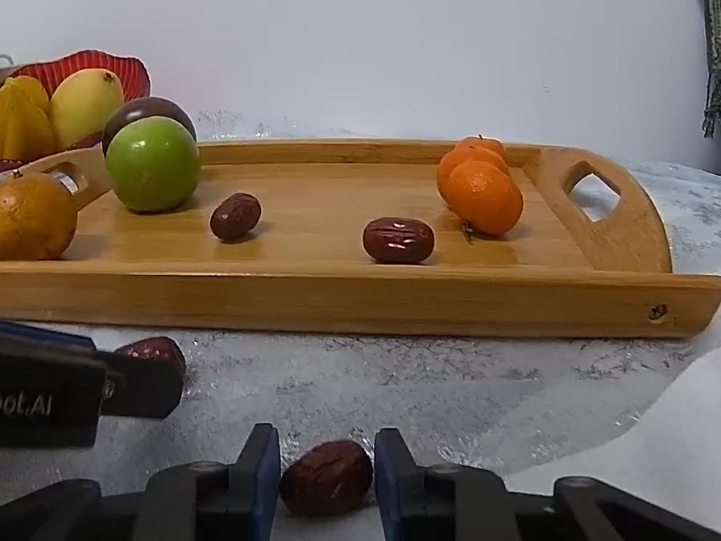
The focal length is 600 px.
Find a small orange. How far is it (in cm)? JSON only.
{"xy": [484, 196], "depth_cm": 28.6}
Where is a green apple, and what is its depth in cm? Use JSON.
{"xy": [153, 156], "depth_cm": 33.5}
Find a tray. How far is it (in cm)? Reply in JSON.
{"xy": [565, 272], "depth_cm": 21.3}
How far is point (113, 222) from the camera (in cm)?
34.4
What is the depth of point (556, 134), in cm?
73.8
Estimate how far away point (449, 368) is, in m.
0.214
